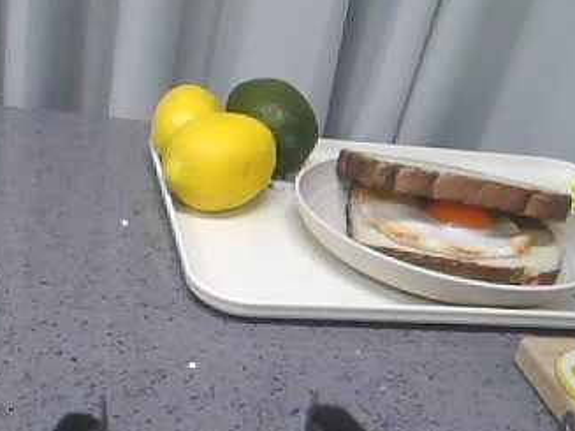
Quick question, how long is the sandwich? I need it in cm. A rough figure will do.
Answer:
It's about 14 centimeters long.
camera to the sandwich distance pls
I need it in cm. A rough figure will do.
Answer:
Roughly 53 centimeters from the viewpoint.
